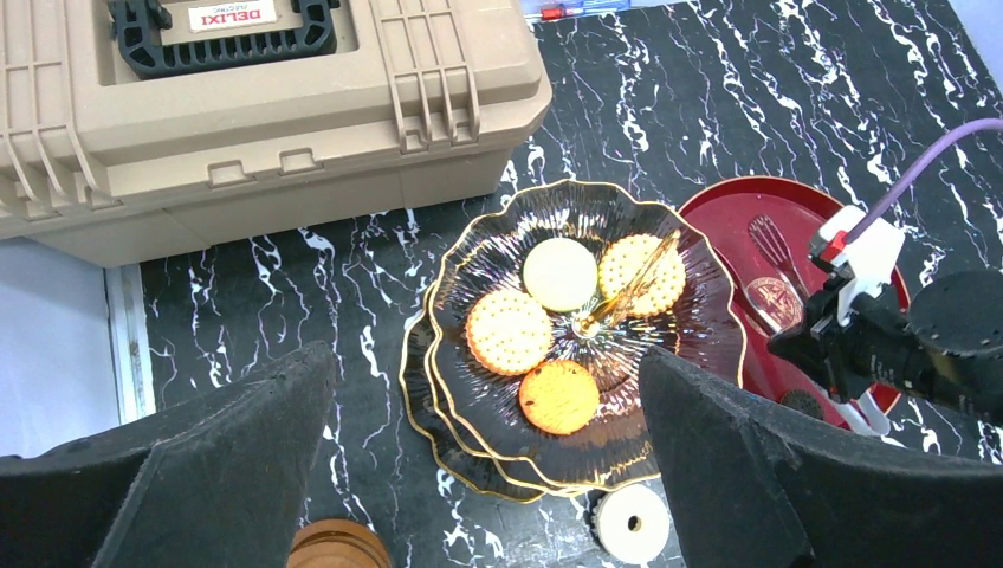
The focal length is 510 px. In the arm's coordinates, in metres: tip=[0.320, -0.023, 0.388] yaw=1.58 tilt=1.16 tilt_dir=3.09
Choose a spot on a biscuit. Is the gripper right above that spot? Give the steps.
Biscuit: pixel (558, 391)
Going straight down, the gripper lands at: (456, 388)
Gap right in the image ≈ 0.055 m
Gap up in the image ≈ -0.001 m
Image right, in the arm's axes = (cos(yaw), sin(yaw)) = (cos(1.58), sin(1.58)) = (-0.009, 1.000)
Image up, in the arm's axes = (-sin(yaw), cos(yaw)) = (-1.000, -0.009)
Move = gap right × image right + gap up × image up = 0.055 × (-0.009, 1.000) + (-0.001) × (-1.000, -0.009) = (0.001, 0.055) m
Target = tip + move = (0.320, -0.023) + (0.001, 0.055) = (0.321, 0.032) m
Distance to move = √(0.001² + 0.055²) = 0.055 m
Lined up (within 0.02 m)? 0.055 ≥ 0.02, so no
